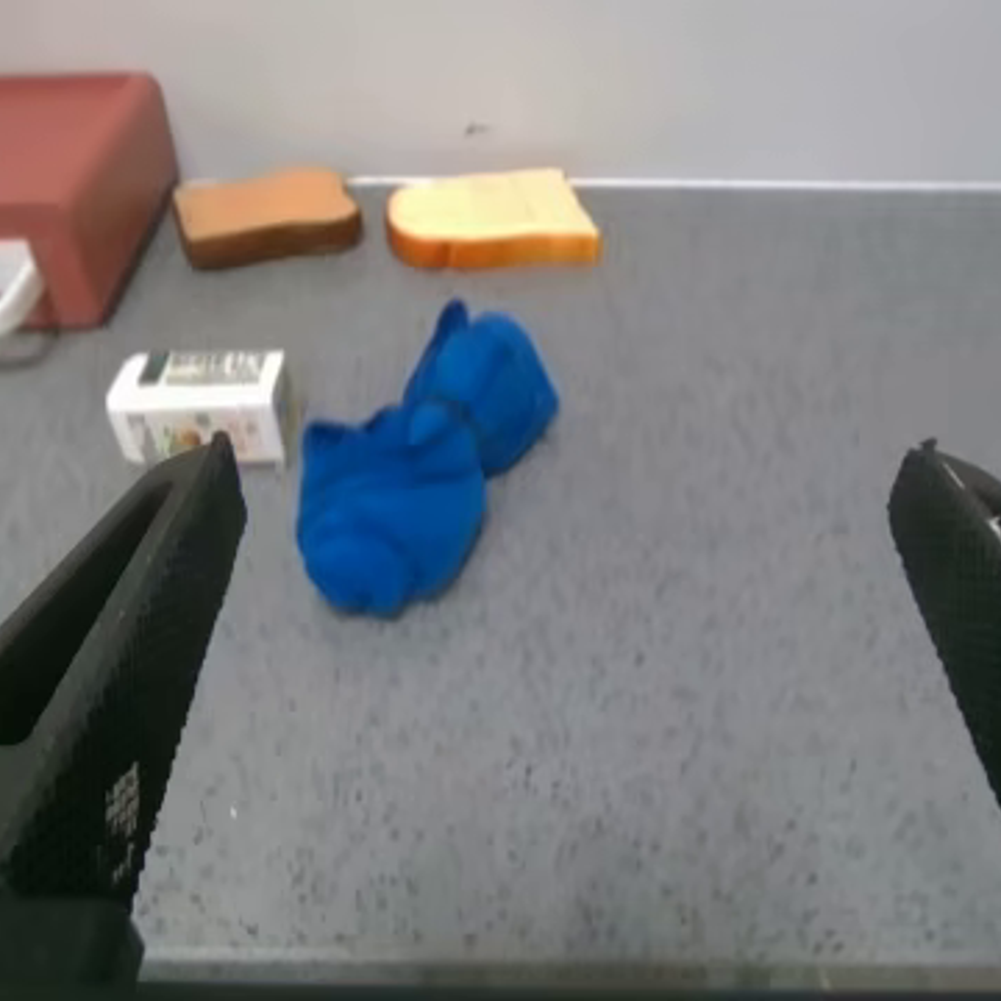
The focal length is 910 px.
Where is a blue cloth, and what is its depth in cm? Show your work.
Location: (482, 387)
Endpoints: (422, 358), (548, 419)
Apparent span = √((548 − 422)² + (419 − 358)²) = 140 px
Actual span ≈ 6.7 cm
Depth = focal length × actual span ÷ apparent span = 910 × 6.7 ÷ 140 = 43.5 cm
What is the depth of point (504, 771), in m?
0.319
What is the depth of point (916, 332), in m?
0.526
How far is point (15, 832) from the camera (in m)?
0.065
